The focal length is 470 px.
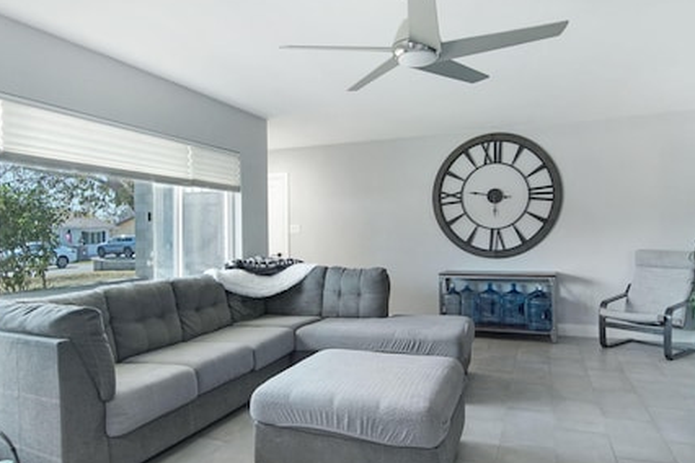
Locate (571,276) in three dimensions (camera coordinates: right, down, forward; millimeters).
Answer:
(2503, 502, 5314)

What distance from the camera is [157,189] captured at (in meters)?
3.89

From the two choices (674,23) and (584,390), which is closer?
(674,23)

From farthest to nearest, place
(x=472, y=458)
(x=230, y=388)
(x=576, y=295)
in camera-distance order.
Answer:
1. (x=576, y=295)
2. (x=230, y=388)
3. (x=472, y=458)

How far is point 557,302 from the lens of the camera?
522cm

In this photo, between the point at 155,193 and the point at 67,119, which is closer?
the point at 67,119

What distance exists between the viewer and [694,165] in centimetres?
484

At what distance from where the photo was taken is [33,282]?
2882 millimetres

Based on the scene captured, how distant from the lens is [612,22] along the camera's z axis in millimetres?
2727

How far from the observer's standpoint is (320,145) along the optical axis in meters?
6.52

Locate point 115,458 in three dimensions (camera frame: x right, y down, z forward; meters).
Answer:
(-1.08, 1.06, 2.19)

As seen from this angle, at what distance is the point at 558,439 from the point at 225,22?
119 inches

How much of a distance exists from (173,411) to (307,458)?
861 mm

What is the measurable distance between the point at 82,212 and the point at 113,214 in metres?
0.26

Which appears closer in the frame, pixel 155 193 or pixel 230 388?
pixel 230 388

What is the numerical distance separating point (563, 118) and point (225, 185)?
142 inches

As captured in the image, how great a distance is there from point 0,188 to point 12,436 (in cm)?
140

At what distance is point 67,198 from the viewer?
314cm

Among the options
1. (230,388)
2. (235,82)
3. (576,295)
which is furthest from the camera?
(576,295)

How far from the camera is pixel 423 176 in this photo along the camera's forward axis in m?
5.98

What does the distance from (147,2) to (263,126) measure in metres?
2.58

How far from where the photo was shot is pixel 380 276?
4.17 metres

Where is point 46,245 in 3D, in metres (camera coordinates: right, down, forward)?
(-1.90, 0.09, 2.98)
